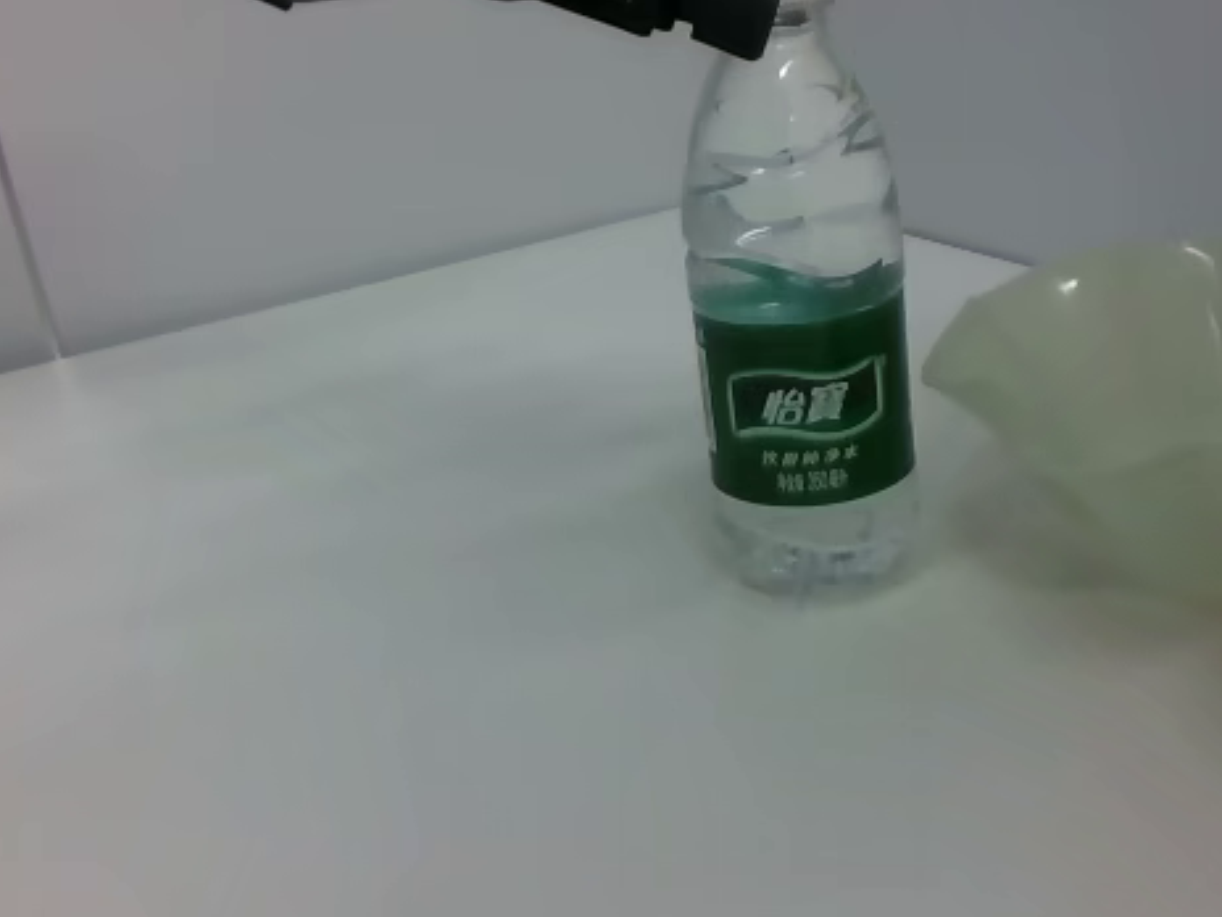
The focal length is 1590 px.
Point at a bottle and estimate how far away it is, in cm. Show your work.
Location: (807, 354)
Opposite edges: (684, 263), (902, 243)
Span in pixels = sqrt((902 - 684)**2 + (263 - 243)**2) = 219 px
Real span ~ 5.8 cm
Distance from the camera = focal length * real span / span in pixels = 1590 * 5.8 / 219 = 42.1 cm
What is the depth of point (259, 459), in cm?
63.7
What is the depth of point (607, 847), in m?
0.36
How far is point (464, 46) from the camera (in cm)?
86.7
